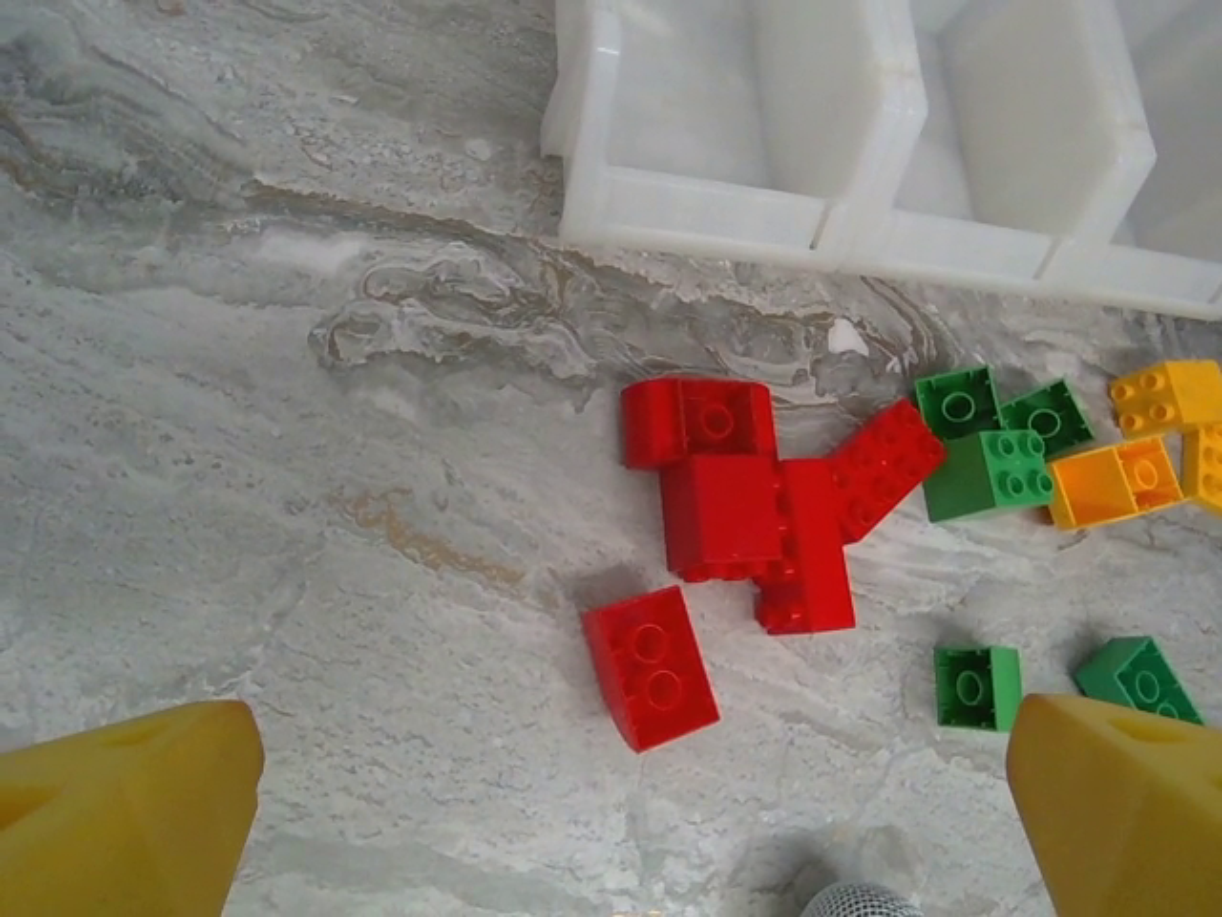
The width of the single red brick at pixel (x=652, y=667) is four centimetres.
